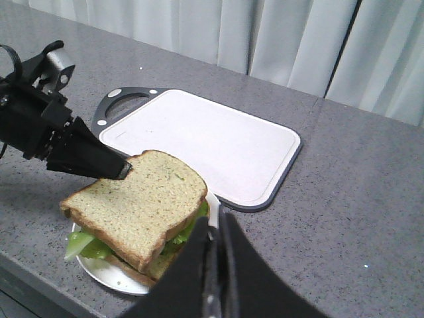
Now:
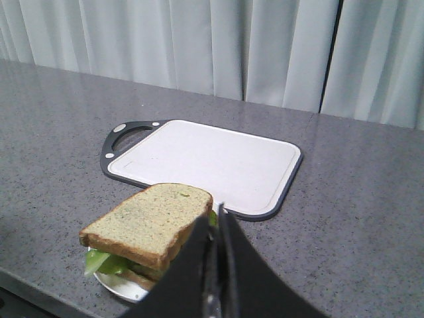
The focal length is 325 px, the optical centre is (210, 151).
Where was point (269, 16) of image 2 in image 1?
out of view
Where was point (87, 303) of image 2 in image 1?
[68, 284]
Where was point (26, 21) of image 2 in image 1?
out of view
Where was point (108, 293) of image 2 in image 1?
[90, 277]
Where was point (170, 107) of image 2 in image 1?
[170, 74]
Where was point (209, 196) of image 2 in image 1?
[204, 186]
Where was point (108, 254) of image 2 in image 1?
[91, 237]
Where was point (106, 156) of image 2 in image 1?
[98, 122]
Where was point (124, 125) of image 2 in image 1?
[119, 90]
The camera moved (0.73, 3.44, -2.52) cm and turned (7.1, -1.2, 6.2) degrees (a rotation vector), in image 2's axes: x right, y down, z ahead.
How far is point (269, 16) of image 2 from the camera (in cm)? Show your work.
Match in image 1: out of view, so can't triangulate
Depth by eye: about 73.6 cm
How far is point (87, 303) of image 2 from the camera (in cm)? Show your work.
Match in image 1: (68, 284)
Lens distortion: small
Without the rotation = (68, 284) rotated by (-7.1, 1.2, -6.2) degrees = (85, 348)
Shift in y = 348 - 303 = 45 px
Pixels from centre = 348 - 151 = 197 px
Depth = (focal length * move down - pixels from centre * move ahead) / shift = (325 * 3.44 - 197 * (-2.52)) / 45 = (1118 - (-496.44)) / 45 = 1614.44 / 45 = 35.9 cm
